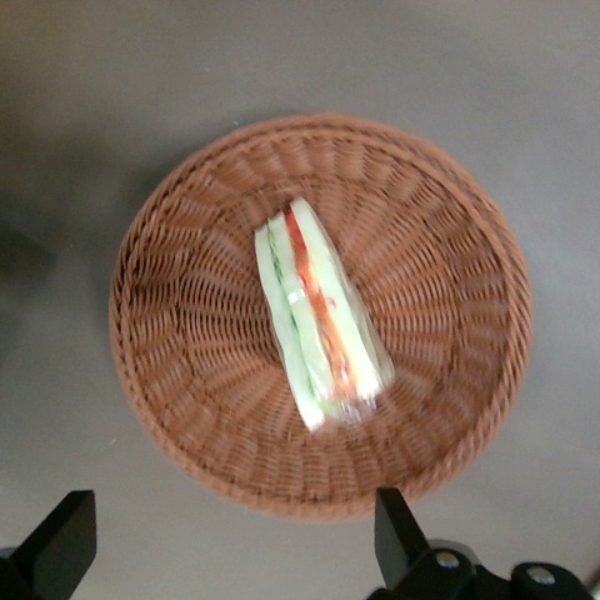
Determine the physical width of the round reddish-brown wicker basket located at (451, 376). -> It's about 292 millimeters across.
Is the round reddish-brown wicker basket located at (451, 376) or is the triangular white-bread sandwich located at (320, 319) the farther one from the camera? -> I'd go with the round reddish-brown wicker basket.
